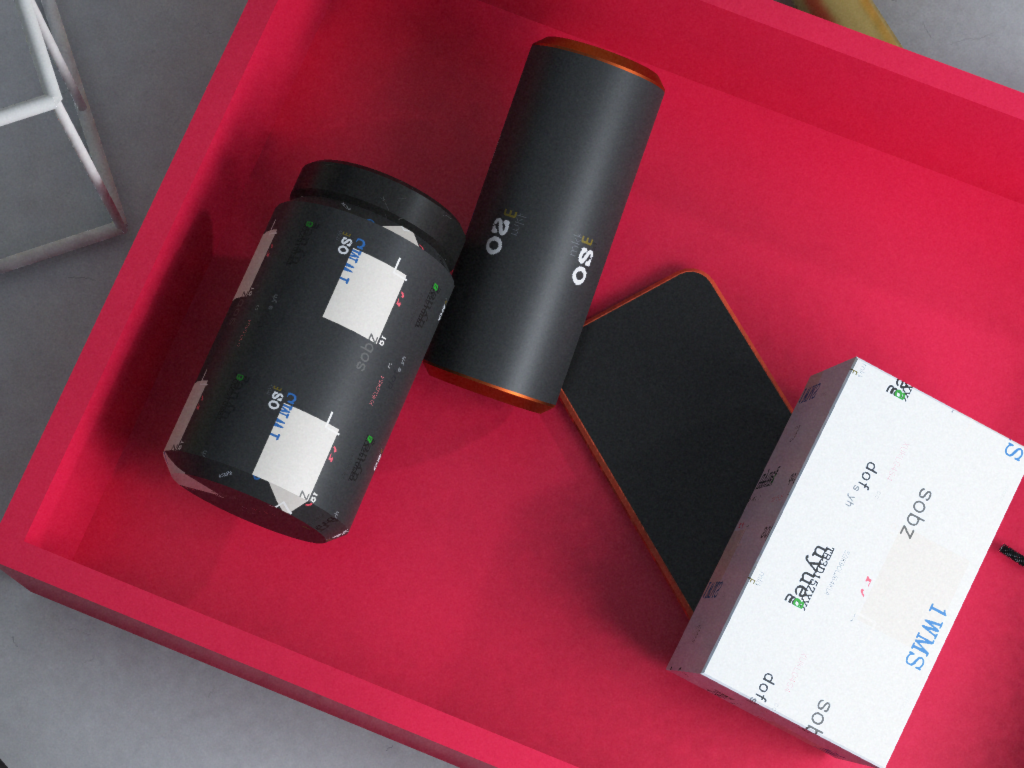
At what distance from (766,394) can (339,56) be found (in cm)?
22.2

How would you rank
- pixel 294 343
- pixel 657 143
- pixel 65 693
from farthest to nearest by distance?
pixel 657 143
pixel 65 693
pixel 294 343

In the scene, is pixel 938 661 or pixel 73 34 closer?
pixel 938 661

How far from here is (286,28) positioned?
31.60 inches

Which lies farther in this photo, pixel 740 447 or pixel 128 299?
pixel 740 447

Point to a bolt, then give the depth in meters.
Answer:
(1012, 554), 0.791 meters

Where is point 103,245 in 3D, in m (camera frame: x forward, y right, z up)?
(0.829, -0.163, 0.055)

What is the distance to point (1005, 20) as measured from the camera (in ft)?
2.813

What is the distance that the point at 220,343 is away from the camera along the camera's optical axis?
737 millimetres

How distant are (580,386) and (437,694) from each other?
13.0 cm

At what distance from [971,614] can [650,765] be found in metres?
0.135

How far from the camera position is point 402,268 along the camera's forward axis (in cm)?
73.5

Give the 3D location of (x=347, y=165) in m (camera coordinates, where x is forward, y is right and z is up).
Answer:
(0.744, -0.059, 0.078)

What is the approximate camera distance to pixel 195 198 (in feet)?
2.524

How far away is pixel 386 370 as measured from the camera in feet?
2.407

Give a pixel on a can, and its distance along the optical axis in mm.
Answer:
(545, 223), 759 mm

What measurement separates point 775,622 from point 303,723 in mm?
187

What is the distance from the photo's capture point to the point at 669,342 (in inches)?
31.87

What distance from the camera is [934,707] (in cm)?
78.2
